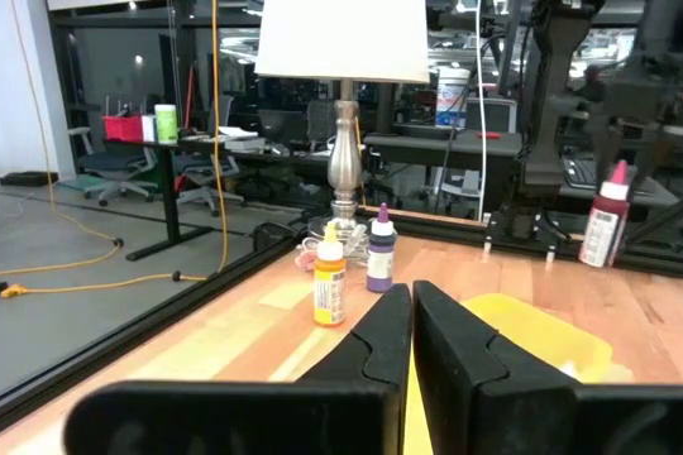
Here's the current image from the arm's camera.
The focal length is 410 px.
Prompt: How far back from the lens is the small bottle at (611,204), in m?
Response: ~0.443 m

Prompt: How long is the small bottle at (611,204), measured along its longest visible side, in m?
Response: ~0.120 m

